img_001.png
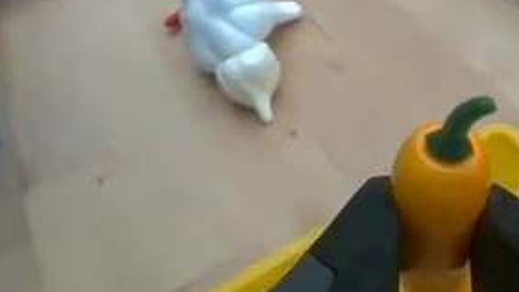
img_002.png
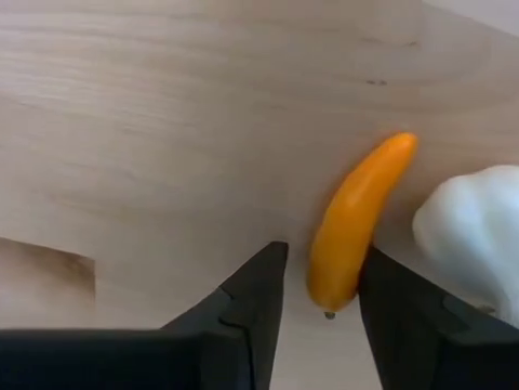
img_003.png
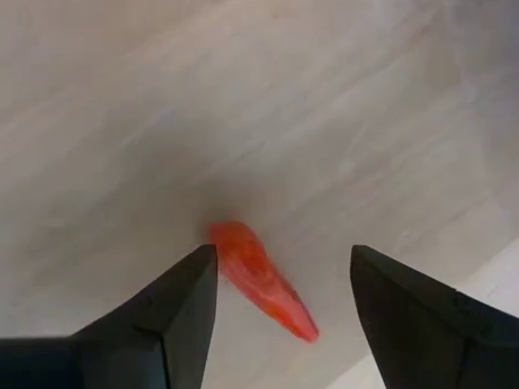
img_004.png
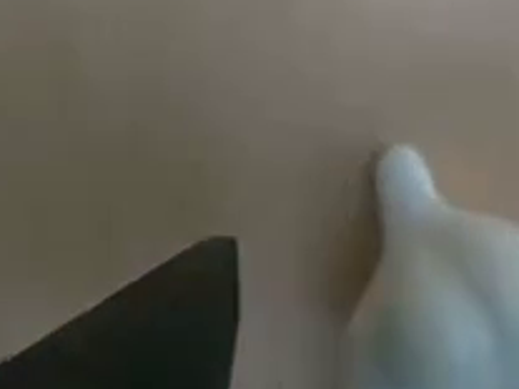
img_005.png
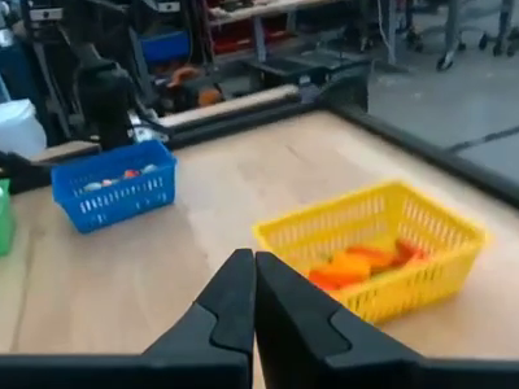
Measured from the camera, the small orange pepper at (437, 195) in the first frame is 0.090 m away.
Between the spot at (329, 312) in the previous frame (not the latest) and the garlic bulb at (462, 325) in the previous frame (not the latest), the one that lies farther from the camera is the spot at (329, 312) in the previous frame (not the latest).
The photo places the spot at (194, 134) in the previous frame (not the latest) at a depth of 0.119 m.
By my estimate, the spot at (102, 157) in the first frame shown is 0.341 m from the camera.
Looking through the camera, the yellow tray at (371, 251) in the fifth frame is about 0.396 m away.
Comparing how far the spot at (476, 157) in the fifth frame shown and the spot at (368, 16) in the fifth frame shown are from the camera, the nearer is the spot at (476, 157) in the fifth frame shown.
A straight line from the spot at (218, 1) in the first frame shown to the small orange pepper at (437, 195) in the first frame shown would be 0.263 m long.
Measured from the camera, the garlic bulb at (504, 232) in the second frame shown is 0.071 m away.
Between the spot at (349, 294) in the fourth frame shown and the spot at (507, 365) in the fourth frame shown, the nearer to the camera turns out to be the spot at (507, 365) in the fourth frame shown.
